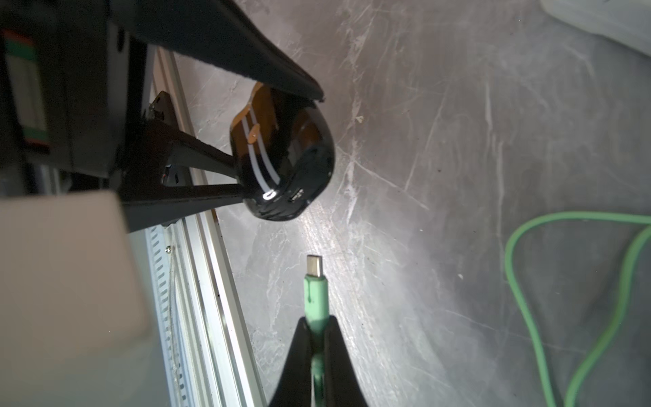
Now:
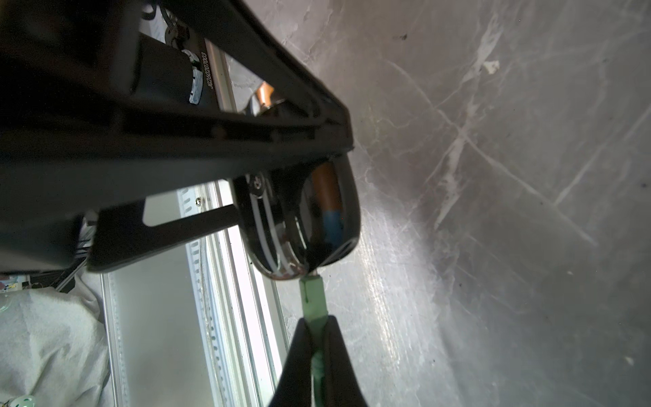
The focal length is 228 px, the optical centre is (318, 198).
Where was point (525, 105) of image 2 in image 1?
[379, 137]
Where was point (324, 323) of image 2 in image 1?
on the gripper
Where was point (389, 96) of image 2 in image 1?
hidden
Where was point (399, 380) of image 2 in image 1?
hidden
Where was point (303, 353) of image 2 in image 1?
on the gripper
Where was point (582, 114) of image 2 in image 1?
[405, 138]
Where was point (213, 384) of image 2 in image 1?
out of view
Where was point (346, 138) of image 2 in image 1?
moved
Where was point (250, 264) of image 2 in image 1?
[217, 294]
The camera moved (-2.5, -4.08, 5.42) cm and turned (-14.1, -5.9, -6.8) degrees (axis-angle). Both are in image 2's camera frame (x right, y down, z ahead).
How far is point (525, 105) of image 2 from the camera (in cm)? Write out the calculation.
Same point in image 1: (379, 137)
Lens distortion: small
With the camera's turn undone = (379, 137) rotated by (14.1, 5.9, 6.8) degrees = (424, 78)
Parallax in x = 424 - 525 = -101 px
Pixels from centre = 424 - 318 = 106 px
Depth = (focal length * move right - pixels from centre * move ahead) / parallax = (228 * (-2.5) - 106 * 5.42) / (-101) = (-570 - 574.52) / (-101) = -1144.52 / (-101) = 11.3 cm
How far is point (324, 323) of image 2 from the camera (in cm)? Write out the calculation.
Same point in image 1: it moves with the camera, so can't triangulate
Depth by eye: about 8.4 cm
